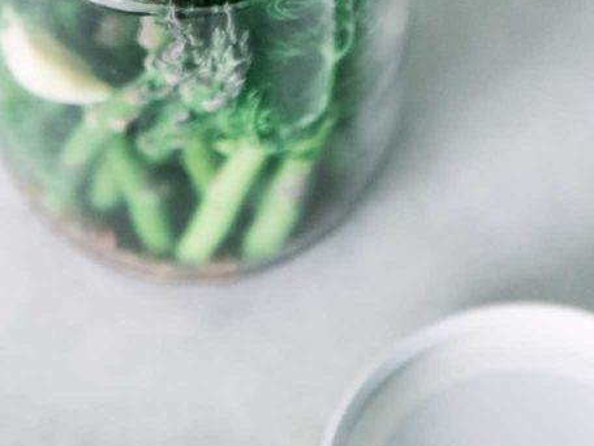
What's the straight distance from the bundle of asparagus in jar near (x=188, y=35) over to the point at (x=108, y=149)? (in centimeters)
5.1
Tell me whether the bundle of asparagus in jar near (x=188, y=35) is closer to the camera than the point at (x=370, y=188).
yes
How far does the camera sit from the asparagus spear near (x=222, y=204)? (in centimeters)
52.2
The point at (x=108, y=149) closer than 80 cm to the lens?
yes
